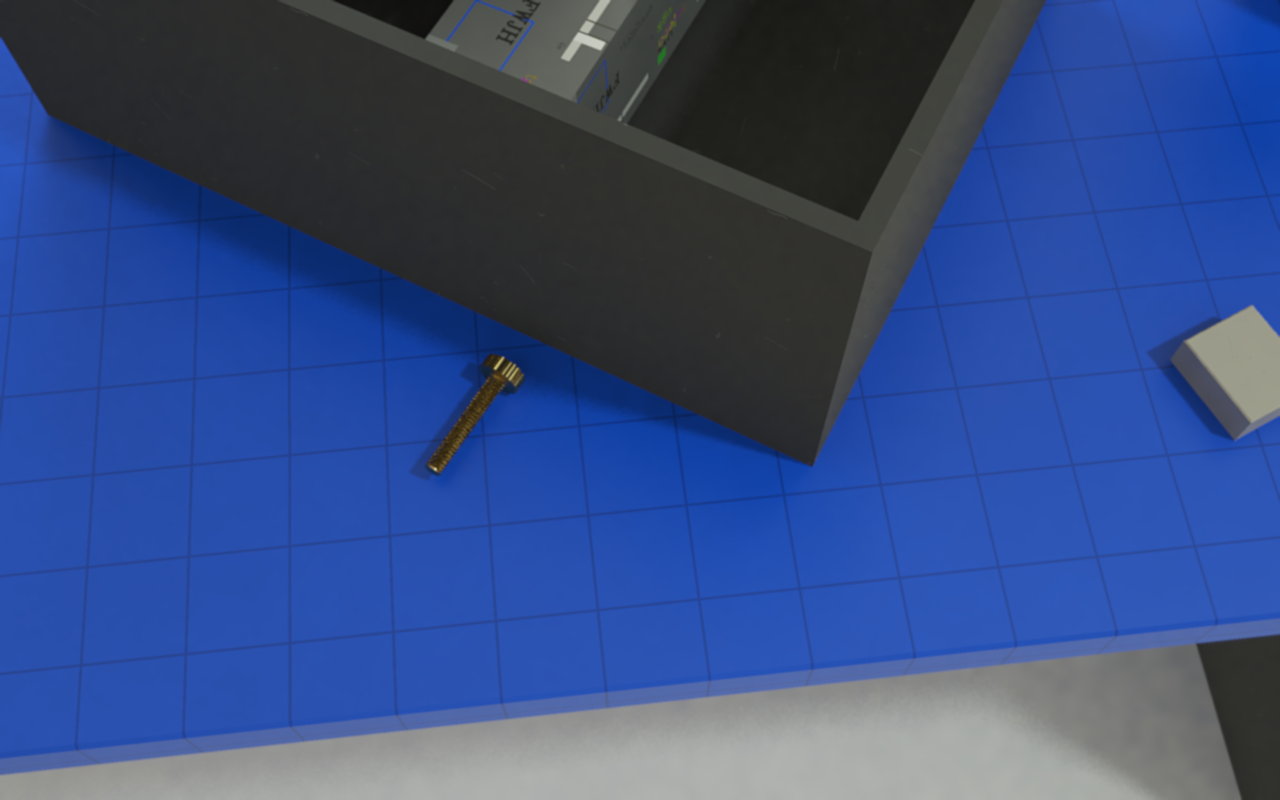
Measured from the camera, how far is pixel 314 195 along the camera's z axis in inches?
23.79

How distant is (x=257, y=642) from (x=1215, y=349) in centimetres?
41.4

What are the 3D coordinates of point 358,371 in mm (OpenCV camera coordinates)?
(-122, -12, 613)

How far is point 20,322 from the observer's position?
62.4 cm

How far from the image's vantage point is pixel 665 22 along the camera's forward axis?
65.5cm

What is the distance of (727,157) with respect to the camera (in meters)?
0.659

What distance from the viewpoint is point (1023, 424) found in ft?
1.974

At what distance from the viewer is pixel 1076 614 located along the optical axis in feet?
1.853

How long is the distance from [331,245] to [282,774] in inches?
36.20

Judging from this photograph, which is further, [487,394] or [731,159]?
[731,159]

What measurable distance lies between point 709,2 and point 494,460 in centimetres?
26.5

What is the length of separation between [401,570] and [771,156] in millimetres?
257

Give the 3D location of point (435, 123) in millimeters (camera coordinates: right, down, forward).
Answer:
(-73, -99, 503)

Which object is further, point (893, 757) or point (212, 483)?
point (893, 757)

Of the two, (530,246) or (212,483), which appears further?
(212,483)

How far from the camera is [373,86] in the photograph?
502 mm

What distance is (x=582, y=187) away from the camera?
49.2 centimetres
